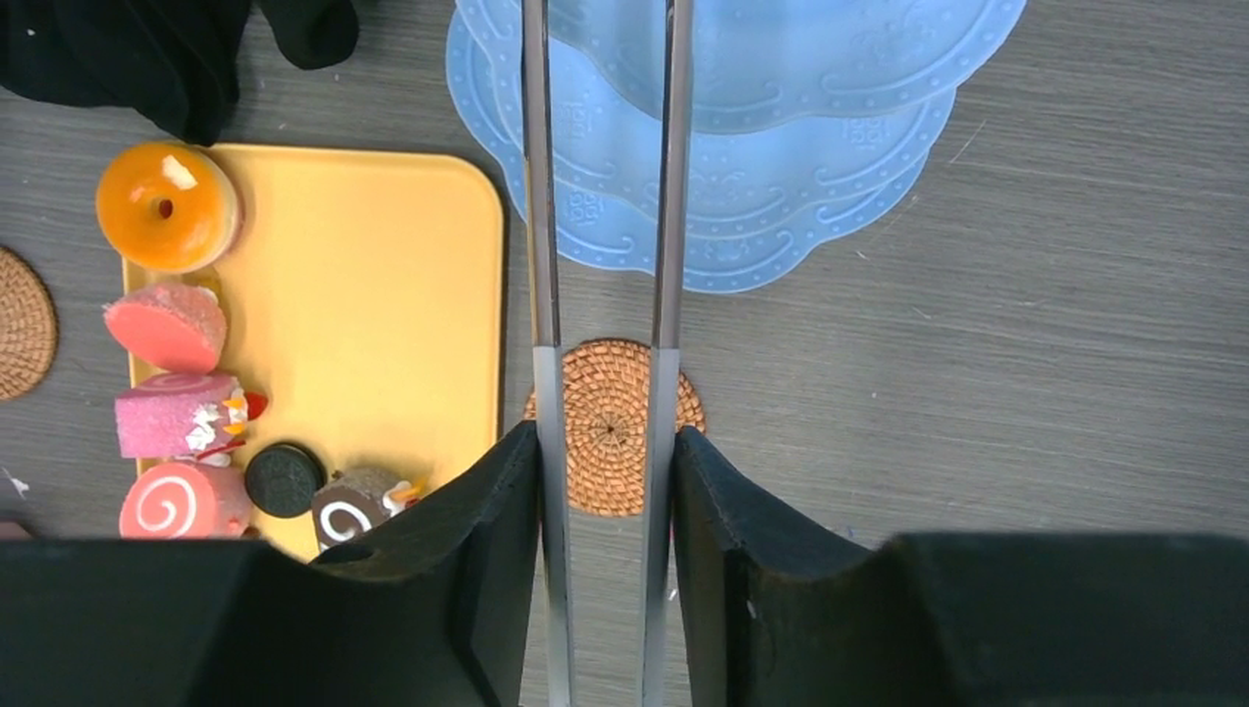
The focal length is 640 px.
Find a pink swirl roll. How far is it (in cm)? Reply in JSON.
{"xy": [189, 501], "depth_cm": 35.7}
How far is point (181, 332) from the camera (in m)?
0.337
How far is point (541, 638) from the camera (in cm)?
40.9
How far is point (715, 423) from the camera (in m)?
0.379
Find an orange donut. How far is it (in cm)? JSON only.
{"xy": [167, 198], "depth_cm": 34.0}
